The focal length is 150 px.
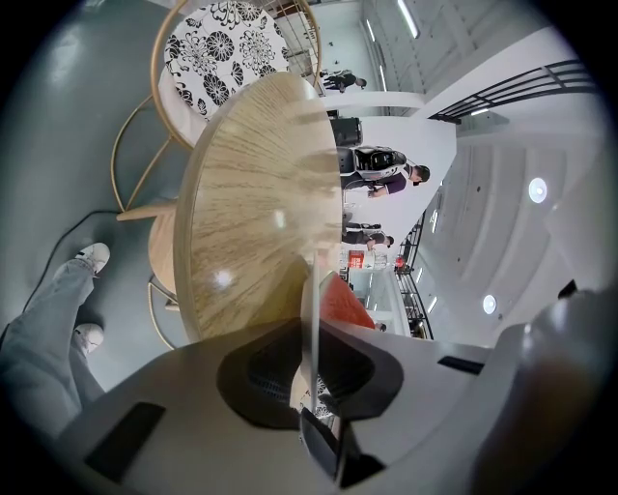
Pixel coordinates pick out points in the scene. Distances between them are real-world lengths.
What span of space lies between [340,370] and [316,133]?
25.6 centimetres

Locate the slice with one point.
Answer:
[343, 302]

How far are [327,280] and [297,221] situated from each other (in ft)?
0.21

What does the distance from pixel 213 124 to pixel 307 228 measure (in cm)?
12.3

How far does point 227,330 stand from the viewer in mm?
70

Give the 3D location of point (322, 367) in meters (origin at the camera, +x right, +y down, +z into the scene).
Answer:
(0.010, 0.084, 0.084)

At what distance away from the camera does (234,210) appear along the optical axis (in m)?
0.06

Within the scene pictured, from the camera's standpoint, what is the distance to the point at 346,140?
8.091ft

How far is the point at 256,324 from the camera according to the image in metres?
0.09

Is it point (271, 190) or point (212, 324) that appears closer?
point (212, 324)

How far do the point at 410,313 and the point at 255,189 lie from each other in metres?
6.09

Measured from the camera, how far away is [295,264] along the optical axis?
13.0 cm

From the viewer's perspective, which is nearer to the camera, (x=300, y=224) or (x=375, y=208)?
(x=300, y=224)

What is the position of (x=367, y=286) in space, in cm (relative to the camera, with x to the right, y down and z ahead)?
(244.5, 160.9, 554.8)

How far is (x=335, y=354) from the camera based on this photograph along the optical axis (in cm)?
7.4

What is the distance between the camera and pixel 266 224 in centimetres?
8.5

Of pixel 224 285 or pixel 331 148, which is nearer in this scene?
pixel 224 285

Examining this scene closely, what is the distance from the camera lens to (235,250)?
0.203 feet
